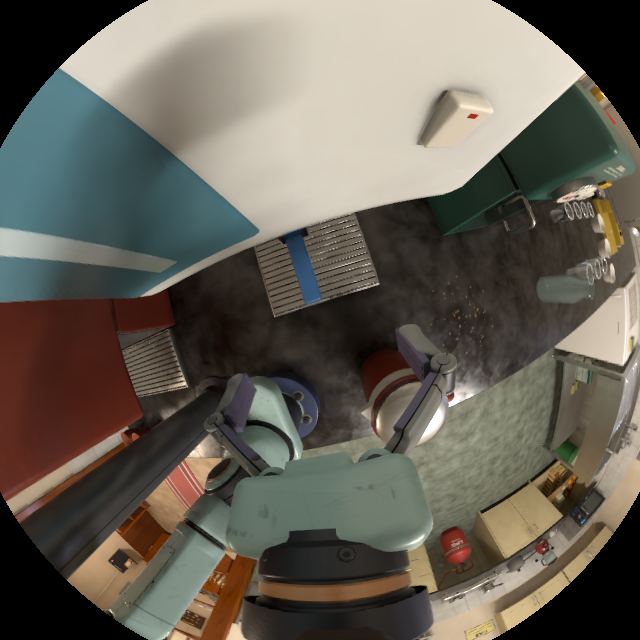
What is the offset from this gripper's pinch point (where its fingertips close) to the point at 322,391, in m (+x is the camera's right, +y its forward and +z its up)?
(0.005, 0.370, -0.143)

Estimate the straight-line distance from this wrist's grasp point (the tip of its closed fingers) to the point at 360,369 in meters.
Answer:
0.38

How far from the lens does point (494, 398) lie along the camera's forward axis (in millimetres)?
1291

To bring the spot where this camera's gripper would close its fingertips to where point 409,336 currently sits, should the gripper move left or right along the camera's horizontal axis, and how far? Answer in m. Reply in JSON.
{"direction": "right", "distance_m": 0.045}

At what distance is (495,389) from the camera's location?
1.29 m

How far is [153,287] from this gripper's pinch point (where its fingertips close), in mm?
149

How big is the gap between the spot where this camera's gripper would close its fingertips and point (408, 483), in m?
0.09

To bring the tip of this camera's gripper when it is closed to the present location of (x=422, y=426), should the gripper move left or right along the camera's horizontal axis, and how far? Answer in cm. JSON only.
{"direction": "right", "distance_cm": 3.5}

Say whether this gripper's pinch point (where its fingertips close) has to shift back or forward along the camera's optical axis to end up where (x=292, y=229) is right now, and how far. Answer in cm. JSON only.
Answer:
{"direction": "forward", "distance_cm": 2.6}

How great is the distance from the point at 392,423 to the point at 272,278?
1.215 feet

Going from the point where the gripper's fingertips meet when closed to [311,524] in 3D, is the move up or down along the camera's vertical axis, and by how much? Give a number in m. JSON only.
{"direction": "down", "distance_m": 0.022}

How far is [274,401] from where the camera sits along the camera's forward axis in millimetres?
315

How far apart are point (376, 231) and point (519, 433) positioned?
2.38 m

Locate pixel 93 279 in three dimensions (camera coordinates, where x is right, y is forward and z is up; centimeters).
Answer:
(-13.4, 7.8, 2.4)

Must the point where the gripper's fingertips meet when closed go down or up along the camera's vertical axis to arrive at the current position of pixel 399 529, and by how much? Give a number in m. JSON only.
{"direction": "down", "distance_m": 0.019}

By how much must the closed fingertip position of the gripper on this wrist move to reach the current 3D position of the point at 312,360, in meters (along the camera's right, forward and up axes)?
(-0.018, 0.365, -0.067)

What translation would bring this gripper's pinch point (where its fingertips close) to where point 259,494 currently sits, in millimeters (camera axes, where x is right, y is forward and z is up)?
(-17, -82, -23)

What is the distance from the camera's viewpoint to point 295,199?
0.11 m

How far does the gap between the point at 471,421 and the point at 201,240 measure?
1955 millimetres

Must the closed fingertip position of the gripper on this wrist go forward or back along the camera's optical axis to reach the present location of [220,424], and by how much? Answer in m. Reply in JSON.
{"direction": "back", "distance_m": 0.037}
